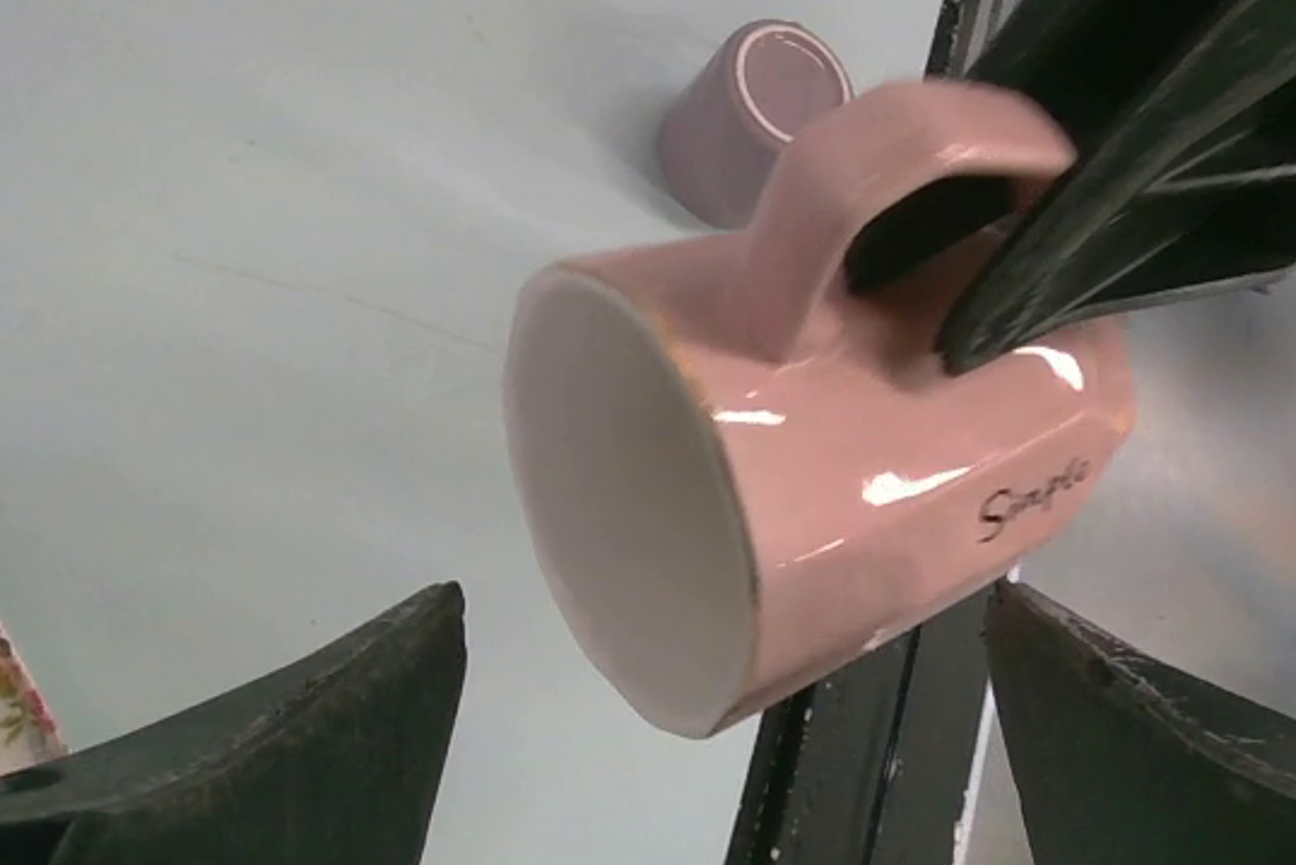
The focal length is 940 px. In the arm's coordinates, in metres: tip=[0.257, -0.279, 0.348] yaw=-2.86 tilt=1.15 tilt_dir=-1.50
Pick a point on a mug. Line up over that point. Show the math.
Mug: at (752, 485)
Going straight down, the gripper lands at: (724, 603)
Offset right in the picture ≈ -0.005 m (as if seen from straight overhead; perspective puts the point's pixel right of the landing spot)
Offset up in the picture ≈ 0.014 m
Picture right, in the arm's axes = (cos(yaw), sin(yaw)) = (cos(-2.86), sin(-2.86)) = (-0.961, -0.278)
Picture up, in the arm's axes = (-sin(yaw), cos(yaw)) = (0.278, -0.961)
Move = offset right × picture right + offset up × picture up = -0.005 × (-0.961, -0.278) + 0.014 × (0.278, -0.961) = (0.009, -0.012) m
New position = tip + move = (0.257, -0.279) + (0.009, -0.012) = (0.266, -0.291) m
Distance to move = √(0.009² + (-0.012)²) = 0.015 m
Already lined up (within 0.02 m)? 0.015 < 0.02, so yes
